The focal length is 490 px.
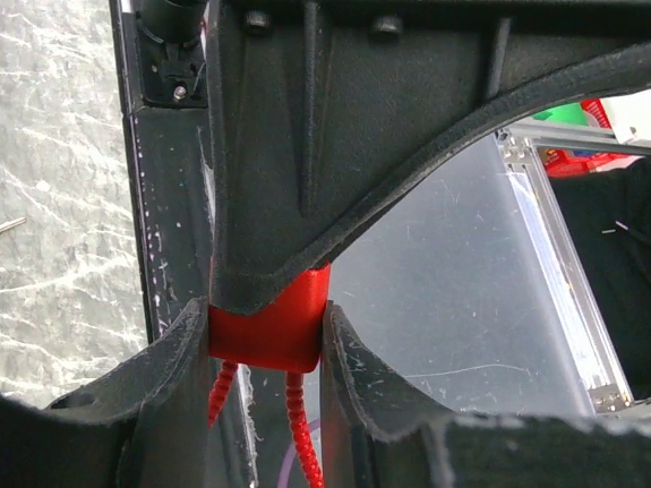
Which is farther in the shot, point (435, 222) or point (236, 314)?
point (435, 222)

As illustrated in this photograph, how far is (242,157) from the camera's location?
11.7 centimetres

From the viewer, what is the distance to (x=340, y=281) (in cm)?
50.9

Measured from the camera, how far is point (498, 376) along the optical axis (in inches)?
22.07

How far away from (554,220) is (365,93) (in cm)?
69.3

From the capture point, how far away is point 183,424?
94mm

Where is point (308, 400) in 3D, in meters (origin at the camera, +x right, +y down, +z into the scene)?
(-0.016, 0.142, 0.442)

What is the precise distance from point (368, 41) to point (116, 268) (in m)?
0.368

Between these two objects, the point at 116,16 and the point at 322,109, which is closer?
the point at 322,109

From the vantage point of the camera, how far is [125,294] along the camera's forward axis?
40.7 cm

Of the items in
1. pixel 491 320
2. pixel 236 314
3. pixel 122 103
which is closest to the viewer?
pixel 236 314

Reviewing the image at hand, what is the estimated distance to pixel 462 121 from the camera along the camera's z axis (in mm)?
100

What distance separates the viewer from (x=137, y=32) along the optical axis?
498 mm

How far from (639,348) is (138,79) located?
0.842 m

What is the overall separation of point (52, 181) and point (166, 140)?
0.114 metres

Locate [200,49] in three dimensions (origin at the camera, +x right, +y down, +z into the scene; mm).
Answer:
(-136, -211, 527)

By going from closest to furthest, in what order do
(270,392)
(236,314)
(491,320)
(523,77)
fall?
(523,77) < (236,314) < (270,392) < (491,320)

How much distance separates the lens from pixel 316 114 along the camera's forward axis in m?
0.107

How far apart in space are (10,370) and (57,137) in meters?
0.209

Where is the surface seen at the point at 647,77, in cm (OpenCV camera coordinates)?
(5.7, -3.0, 9.1)

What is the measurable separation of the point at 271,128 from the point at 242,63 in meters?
0.015

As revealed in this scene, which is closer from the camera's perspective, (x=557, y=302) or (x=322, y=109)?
(x=322, y=109)

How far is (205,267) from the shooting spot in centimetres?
44.9
